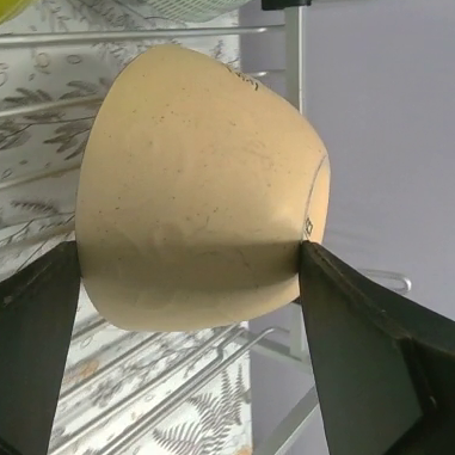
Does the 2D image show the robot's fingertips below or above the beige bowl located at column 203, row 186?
Below
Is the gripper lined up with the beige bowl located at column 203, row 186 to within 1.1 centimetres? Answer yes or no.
No
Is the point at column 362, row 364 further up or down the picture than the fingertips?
Down
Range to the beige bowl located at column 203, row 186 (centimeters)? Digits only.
13.4
